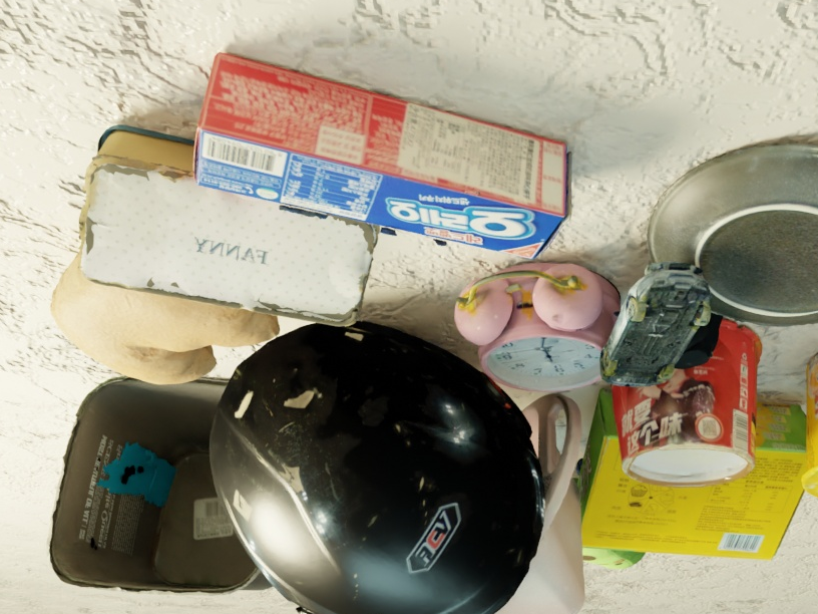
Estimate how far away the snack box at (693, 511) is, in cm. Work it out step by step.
Endpoints: (580, 472), (802, 470)
Actual span ≈ 21.9 cm
Apparent span = √((802 − 580)² + (472 − 470)²) = 222 px
Focal length ≈ 920 px
Depth = focal length × actual span ÷ apparent span = 920 × 21.9 ÷ 222 = 90.8 cm
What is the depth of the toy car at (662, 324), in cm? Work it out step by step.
Endpoints: (696, 267), (613, 385)
Actual span ≈ 10.1 cm
Apparent span = √((696 − 613)² + (385 − 267)²) = 144 px
Depth = focal length × actual span ÷ apparent span = 920 × 10.1 ÷ 144 = 64.5 cm
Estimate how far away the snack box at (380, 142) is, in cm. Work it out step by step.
Endpoints: (199, 118), (568, 209)
Actual span ≈ 21.9 cm
Apparent span = √((568 − 199)² + (209 − 118)²) = 380 px
Depth = focal length × actual span ÷ apparent span = 920 × 21.9 ÷ 380 = 53.0 cm
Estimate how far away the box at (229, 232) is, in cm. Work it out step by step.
Endpoints: (85, 199), (373, 252)
Actual span ≈ 17.9 cm
Apparent span = √((373 − 85)² + (252 − 199)²) = 293 px
Depth = focal length × actual span ÷ apparent span = 920 × 17.9 ÷ 293 = 56.2 cm
